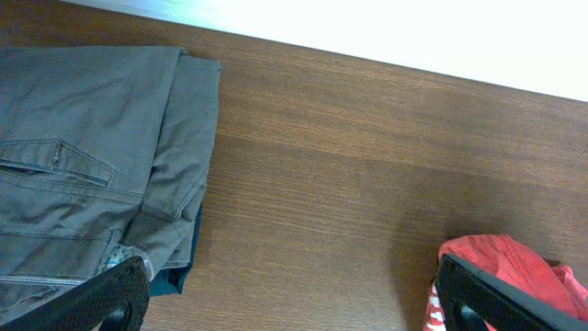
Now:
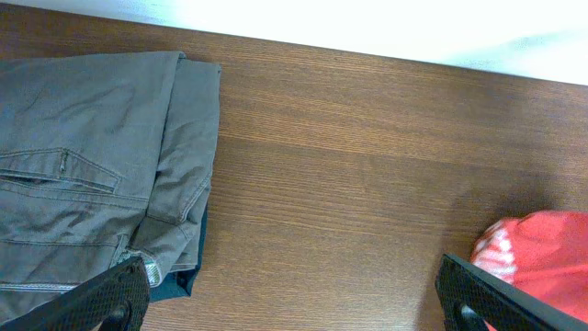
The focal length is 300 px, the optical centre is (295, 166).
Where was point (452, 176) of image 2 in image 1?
[446, 184]
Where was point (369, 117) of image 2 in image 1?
[367, 121]
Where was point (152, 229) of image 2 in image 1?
[145, 225]
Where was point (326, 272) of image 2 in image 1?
[318, 274]
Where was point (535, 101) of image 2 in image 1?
[529, 113]
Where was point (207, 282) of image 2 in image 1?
[198, 280]
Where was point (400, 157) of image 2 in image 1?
[395, 163]
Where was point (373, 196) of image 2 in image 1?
[368, 200]
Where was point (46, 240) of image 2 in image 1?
[36, 232]
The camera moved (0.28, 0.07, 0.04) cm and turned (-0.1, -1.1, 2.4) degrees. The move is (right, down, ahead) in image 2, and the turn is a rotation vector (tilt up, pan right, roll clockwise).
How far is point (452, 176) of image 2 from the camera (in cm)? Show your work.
Same point in image 1: (446, 184)
Lens distortion: small
With the camera's turn undone = (446, 184) rotated by (0.1, 1.1, -2.4) degrees = (454, 177)
Parallax in x = 454 − 452 = 2 px, too small to triangulate
Depth ≈ 40.4 cm
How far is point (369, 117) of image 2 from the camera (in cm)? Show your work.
Same point in image 1: (367, 121)
Lens distortion: small
With the camera's turn undone = (367, 121) rotated by (0.1, 1.1, -2.4) degrees = (371, 117)
Parallax in x = 371 − 369 = 2 px, too small to triangulate
Depth ≈ 41.0 cm
